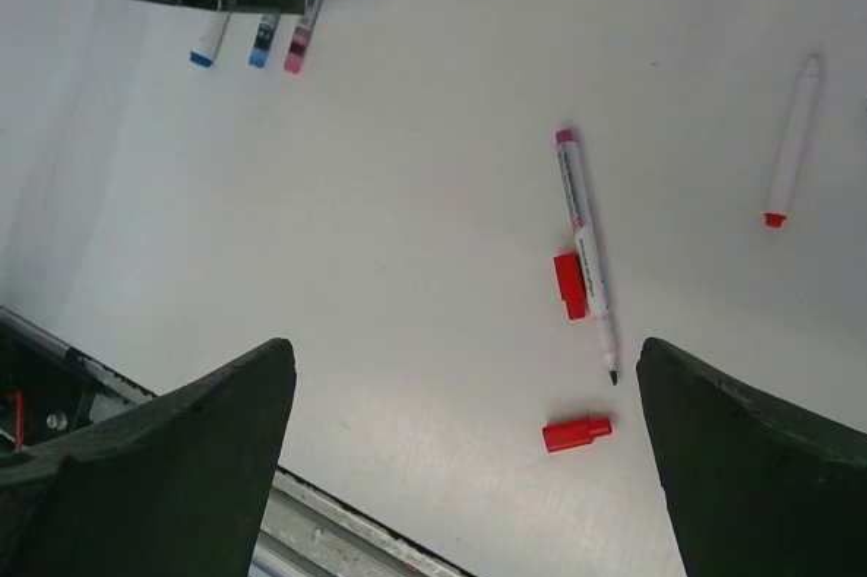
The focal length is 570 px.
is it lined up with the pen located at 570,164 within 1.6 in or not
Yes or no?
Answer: No
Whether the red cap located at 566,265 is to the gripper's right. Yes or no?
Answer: Yes
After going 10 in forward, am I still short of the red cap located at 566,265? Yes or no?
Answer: No
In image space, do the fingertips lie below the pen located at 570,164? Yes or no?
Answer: Yes
